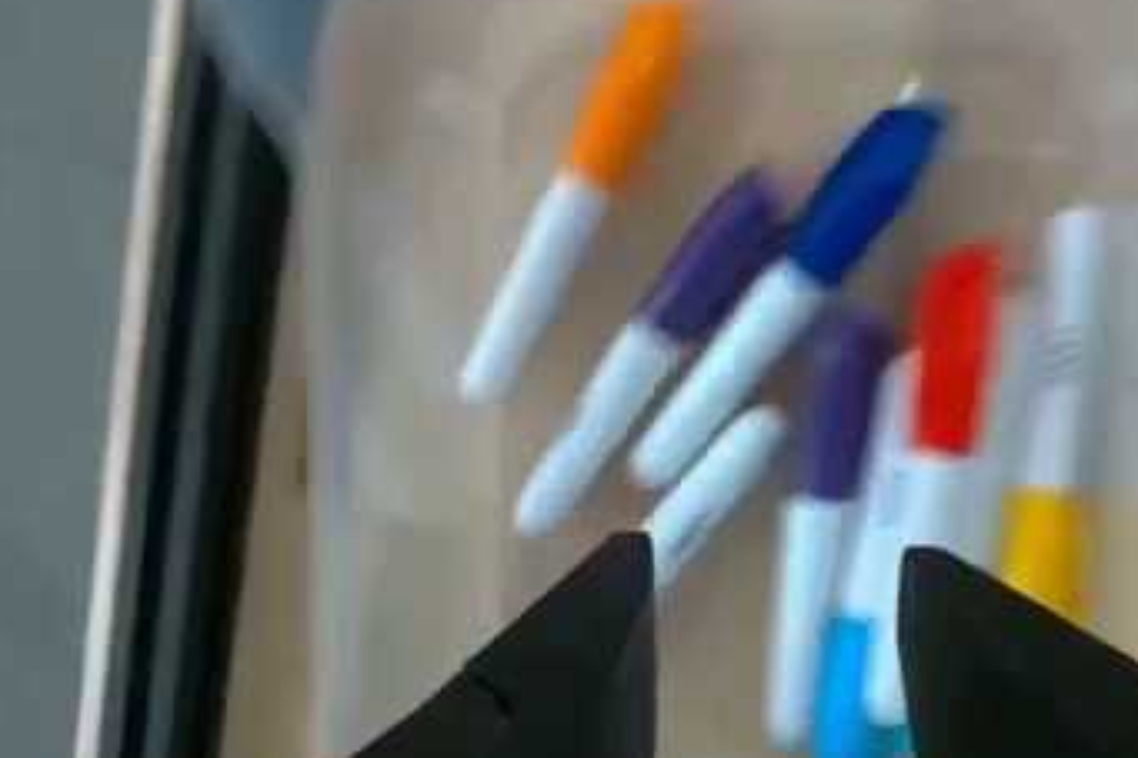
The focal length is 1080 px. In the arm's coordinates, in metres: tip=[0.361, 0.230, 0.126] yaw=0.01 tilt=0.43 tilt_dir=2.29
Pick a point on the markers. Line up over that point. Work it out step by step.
Markers: at (899, 442)
Where the gripper would land: (893, 493)
Gap right in the image ≈ 0.001 m
Gap up in the image ≈ 0.010 m
Image right, in the arm's axes = (cos(yaw), sin(yaw)) = (cos(0.01), sin(0.01)) = (1.000, 0.010)
Image up, in the arm's axes = (-sin(yaw), cos(yaw)) = (-0.010, 1.000)
Move = gap right * image right + gap up * image up = 0.001 * (1.000, 0.010) + 0.010 * (-0.010, 1.000) = (0.001, 0.010) m
New position = tip + move = (0.361, 0.230) + (0.001, 0.010) = (0.362, 0.240) m
Length of the move = sqrt(0.001^2 + 0.010^2) = 0.010 m
Lined up already (within 0.02 m)? 0.010 < 0.02, so yes
